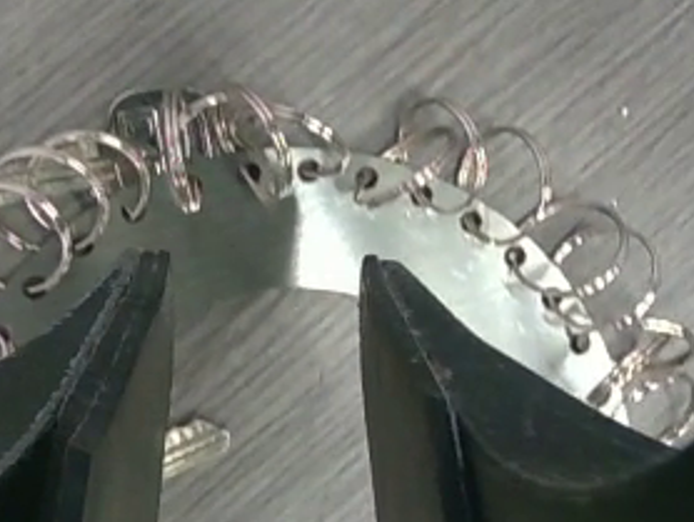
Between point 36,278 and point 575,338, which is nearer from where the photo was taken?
point 36,278

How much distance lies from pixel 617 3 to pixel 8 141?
0.123m

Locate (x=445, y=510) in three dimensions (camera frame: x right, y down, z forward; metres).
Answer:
(0.007, 0.019, 0.078)

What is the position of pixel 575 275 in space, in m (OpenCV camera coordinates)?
(0.046, 0.003, 0.204)

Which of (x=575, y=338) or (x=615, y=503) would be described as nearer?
(x=615, y=503)

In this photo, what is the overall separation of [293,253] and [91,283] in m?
0.039

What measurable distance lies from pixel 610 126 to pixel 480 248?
3.7 centimetres

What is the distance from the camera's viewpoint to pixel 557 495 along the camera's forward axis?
1.88 inches

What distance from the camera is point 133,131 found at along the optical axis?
0.594ft

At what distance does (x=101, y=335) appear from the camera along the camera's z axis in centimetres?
10.9

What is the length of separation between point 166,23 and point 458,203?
6.7 cm

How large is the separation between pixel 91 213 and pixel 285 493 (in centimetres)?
6.7

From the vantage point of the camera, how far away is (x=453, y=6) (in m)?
0.191

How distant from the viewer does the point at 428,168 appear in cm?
19.4

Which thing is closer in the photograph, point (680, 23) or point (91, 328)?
point (91, 328)

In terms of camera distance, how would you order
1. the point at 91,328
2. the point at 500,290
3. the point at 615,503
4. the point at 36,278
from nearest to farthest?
the point at 615,503 → the point at 91,328 → the point at 36,278 → the point at 500,290

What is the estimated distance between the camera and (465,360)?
4.05 inches

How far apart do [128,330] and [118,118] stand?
0.258 ft

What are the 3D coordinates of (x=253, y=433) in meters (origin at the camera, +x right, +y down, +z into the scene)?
(-0.018, 0.033, 0.194)

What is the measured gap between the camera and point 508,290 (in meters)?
0.202

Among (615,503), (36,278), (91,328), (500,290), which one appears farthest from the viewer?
(500,290)

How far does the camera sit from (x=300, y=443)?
196 mm

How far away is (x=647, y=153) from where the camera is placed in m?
0.204
